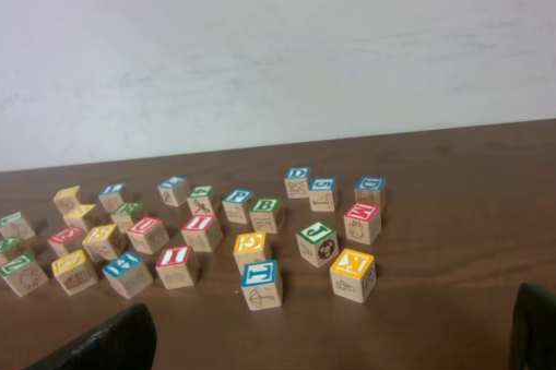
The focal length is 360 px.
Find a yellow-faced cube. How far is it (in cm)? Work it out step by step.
Position in the image: (72, 269)
Endpoints: (65, 255), (82, 289)
Apparent size = √((82 − 65)² + (289 − 255)²) = 38 px
True size ≈ 4.1 cm
Distance from the camera = focal length × true size / apparent size = 360 × 4.1 / 38 = 38.8 cm
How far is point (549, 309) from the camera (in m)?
0.08
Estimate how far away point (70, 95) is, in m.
0.62
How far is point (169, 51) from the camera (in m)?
0.57
